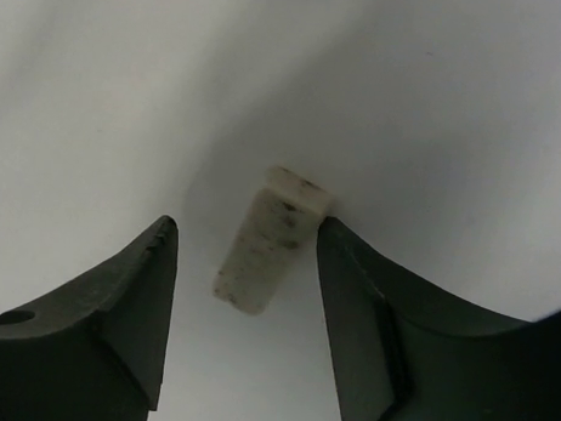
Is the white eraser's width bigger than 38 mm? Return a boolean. false
